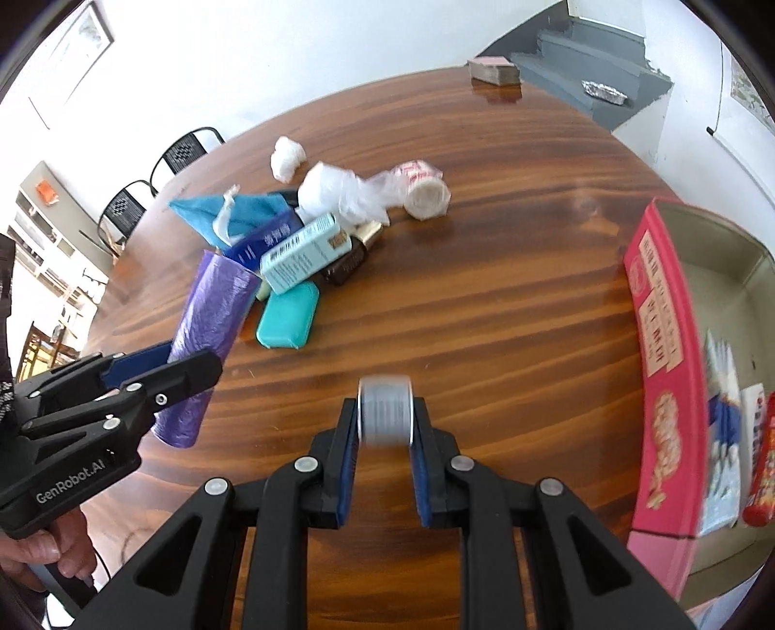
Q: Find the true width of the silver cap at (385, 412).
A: The silver cap at (385, 412): about 0.8in.
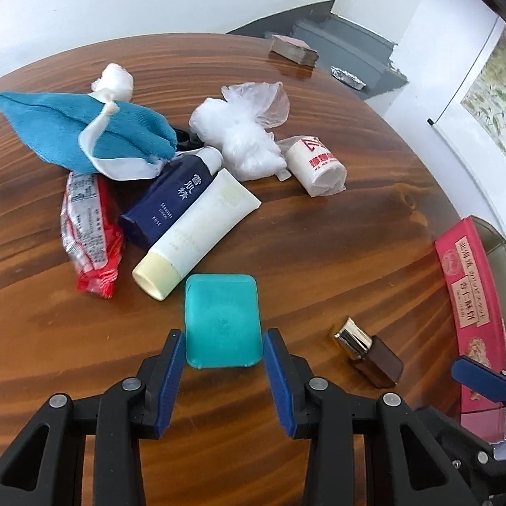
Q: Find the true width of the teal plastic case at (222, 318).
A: The teal plastic case at (222, 318): about 1.6in.
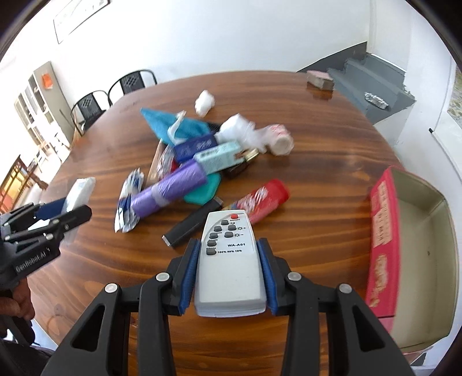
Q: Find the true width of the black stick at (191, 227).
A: The black stick at (191, 227): about 0.8in.
